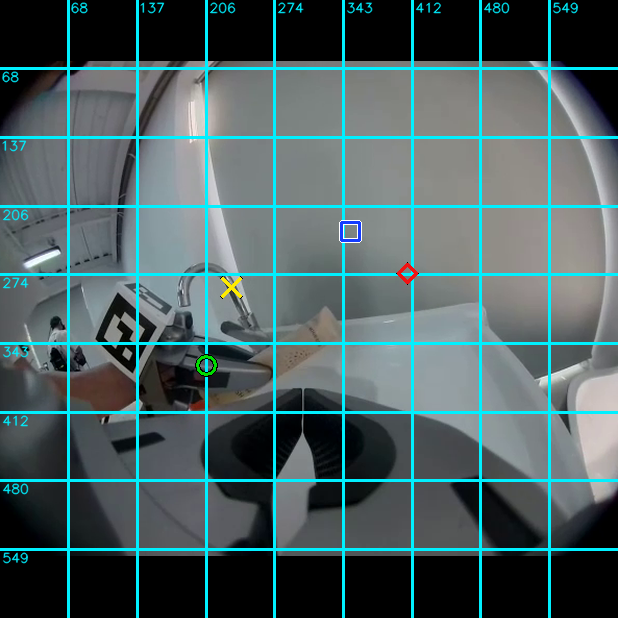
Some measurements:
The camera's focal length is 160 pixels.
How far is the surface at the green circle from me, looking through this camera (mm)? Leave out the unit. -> 132
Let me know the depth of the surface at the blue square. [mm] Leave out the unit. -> 401
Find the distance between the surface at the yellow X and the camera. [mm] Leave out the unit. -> 353
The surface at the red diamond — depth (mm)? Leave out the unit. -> 373
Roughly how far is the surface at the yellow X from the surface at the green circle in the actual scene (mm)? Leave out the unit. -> 262
